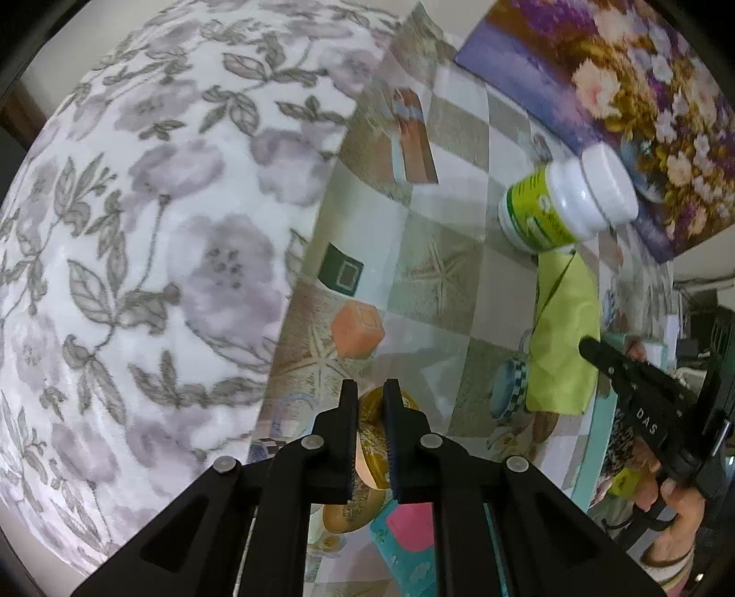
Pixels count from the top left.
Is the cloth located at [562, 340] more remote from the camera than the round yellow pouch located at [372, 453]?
yes
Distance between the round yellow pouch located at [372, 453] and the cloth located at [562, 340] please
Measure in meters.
0.174 meters
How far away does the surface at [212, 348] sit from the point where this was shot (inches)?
5.1 inches
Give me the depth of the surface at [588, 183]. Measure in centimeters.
11.1 centimeters
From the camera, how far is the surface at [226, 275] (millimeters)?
134 millimeters
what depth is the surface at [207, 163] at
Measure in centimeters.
13.2 centimeters
